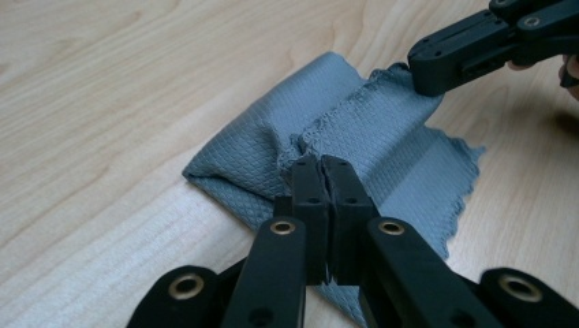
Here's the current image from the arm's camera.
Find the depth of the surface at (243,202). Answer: It's about 12.2 centimeters away.
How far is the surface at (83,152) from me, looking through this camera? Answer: I'd say 14.2 centimeters.
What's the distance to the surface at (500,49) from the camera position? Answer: Looks like 12.8 centimeters.
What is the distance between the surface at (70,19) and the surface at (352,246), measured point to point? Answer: Estimated: 22.9 centimeters.
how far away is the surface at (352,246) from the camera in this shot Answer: Its depth is about 7.5 centimeters.
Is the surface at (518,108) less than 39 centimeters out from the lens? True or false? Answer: True.
